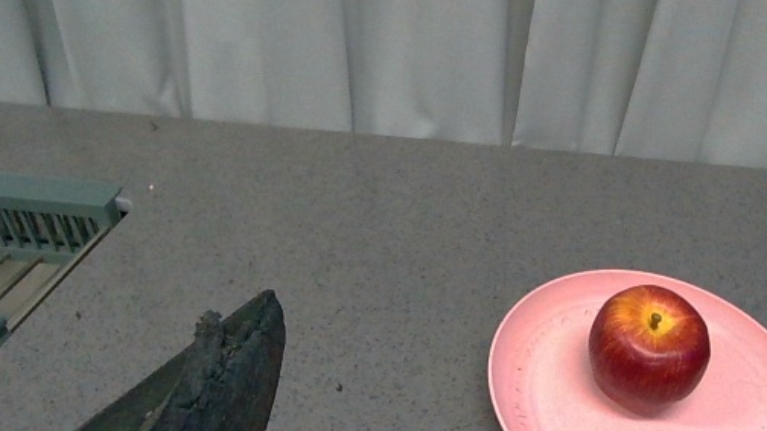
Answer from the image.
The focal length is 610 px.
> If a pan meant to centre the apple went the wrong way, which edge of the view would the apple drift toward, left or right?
right
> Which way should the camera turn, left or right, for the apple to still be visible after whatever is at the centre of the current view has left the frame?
right
